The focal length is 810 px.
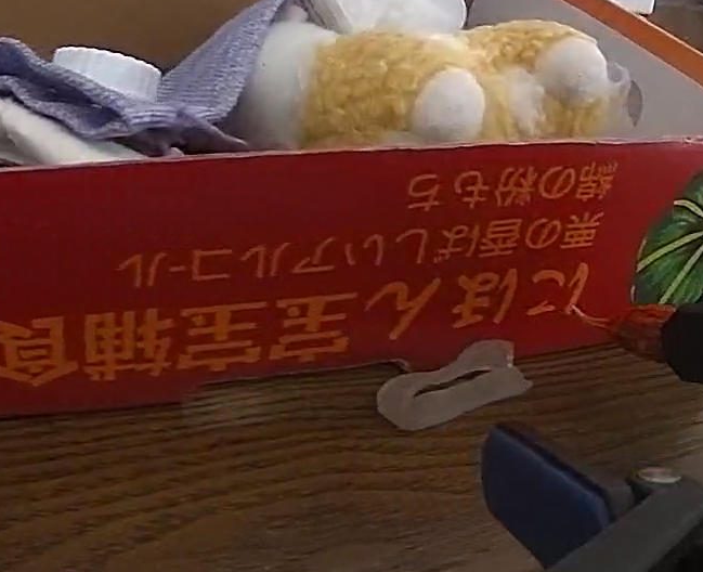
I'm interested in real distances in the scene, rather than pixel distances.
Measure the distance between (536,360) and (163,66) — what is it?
0.238 m

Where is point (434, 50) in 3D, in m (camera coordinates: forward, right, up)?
(0.204, 0.023, 0.061)

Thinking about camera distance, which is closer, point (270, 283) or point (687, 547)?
point (687, 547)

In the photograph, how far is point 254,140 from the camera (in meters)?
0.231

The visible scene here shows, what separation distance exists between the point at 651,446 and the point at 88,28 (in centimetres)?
29.6

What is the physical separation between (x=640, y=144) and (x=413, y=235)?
64mm

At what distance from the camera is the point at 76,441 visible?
0.606 feet

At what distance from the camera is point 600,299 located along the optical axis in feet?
0.741

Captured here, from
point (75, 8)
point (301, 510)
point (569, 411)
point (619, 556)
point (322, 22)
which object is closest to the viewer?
point (619, 556)

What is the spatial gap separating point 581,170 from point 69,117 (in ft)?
0.410

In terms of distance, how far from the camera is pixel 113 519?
169mm

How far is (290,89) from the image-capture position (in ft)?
0.725

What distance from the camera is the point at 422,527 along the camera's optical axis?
0.587 ft

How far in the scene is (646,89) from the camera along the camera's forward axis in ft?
0.965

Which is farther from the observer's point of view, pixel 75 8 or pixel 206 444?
pixel 75 8

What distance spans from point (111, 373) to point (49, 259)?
1.46 inches

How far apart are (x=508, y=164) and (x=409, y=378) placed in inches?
2.41

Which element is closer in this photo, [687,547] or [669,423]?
[687,547]

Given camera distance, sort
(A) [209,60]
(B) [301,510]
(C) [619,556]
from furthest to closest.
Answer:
(A) [209,60], (B) [301,510], (C) [619,556]

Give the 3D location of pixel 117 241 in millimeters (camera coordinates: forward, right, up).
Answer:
(161, -48, 9)

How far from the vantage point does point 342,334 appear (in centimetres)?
19.9

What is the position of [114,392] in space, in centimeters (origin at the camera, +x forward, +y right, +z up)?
(18.8, -5.7, -2.6)

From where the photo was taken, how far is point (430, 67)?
19.9 cm
